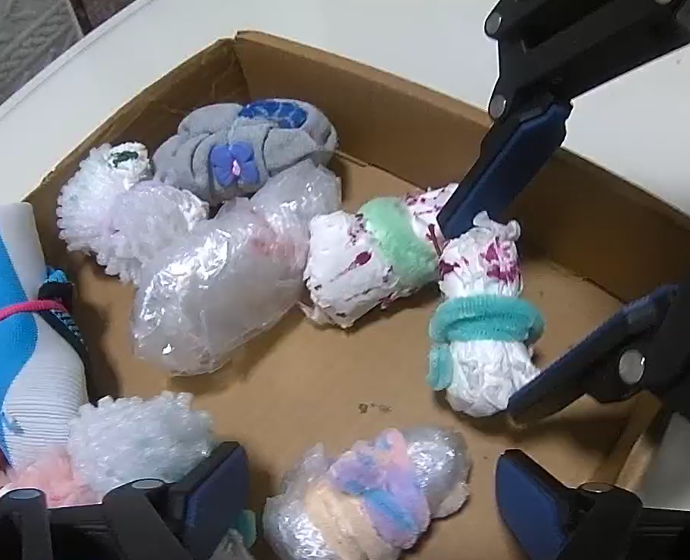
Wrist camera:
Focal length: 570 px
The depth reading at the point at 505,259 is 17 cm.
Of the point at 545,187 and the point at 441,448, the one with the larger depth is the point at 545,187.
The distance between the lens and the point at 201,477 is 12 cm.
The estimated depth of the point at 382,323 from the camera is 20 cm.
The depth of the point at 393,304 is 20 cm.
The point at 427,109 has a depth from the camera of 19 cm.
